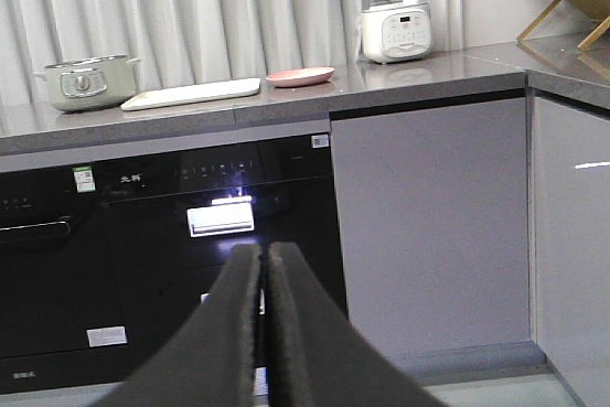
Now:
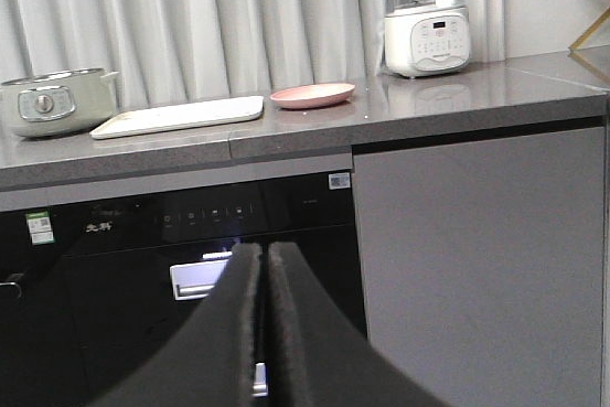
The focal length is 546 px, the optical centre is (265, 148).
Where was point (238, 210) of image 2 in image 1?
[241, 164]
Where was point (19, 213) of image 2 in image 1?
[67, 167]
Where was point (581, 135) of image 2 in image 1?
[507, 104]
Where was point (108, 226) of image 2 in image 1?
[138, 178]
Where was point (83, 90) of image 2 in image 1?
[112, 73]
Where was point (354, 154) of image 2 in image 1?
[332, 120]
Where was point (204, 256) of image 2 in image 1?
[213, 201]
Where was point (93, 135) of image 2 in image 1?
[123, 107]
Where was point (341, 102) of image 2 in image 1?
[323, 81]
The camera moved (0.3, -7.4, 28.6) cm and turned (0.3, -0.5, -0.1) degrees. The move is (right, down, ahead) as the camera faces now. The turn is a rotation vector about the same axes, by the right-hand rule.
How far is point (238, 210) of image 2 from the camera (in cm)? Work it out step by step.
In image 1: (241, 164)
Lens distortion: small
Corrected for the turn = (241, 164) rotated by (-0.3, 0.5, 0.1) degrees = (246, 167)
Parallax in y = 167 - 210 = -43 px
Pixels from centre = 167 - 148 = 19 px
Depth = (focal length * move down - pixels from centre * move ahead) / parallax = (546 * (-7.4) - 19 * 28.6) / (-43) = (-4040.4 - 543.4) / (-43) = -4583.8 / (-43) = 106.6 cm
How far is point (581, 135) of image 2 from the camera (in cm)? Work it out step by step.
In image 1: (507, 104)
Lens distortion: small
Corrected for the turn = (507, 104) rotated by (-0.3, 0.5, 0.1) degrees = (513, 107)
Parallax in x = 513 - 581 = -68 px
Pixels from centre = 513 - 265 = 248 px
Depth = (focal length * move right - pixels from centre * move ahead) / parallax = (546 * 0.3 - 248 * 28.6) / (-68) = (163.8 - 7092.8) / (-68) = -6929 / (-68) = 101.9 cm
